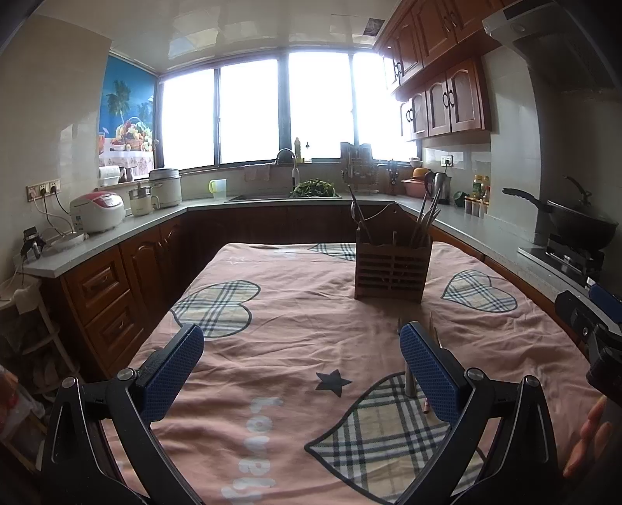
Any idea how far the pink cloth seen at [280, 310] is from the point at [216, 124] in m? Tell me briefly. I get 2.23 meters.
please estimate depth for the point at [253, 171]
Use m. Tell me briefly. It's roughly 1.96 meters from the lens.
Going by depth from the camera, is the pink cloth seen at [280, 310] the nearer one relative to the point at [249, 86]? Yes
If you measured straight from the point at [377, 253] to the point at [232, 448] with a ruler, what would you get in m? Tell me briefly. I get 0.38 meters.
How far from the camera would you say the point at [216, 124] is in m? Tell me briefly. 2.00 meters, roughly.
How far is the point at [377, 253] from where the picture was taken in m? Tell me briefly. Somewhere near 0.43 meters.
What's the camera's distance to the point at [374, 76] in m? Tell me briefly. Depth: 1.80 meters.
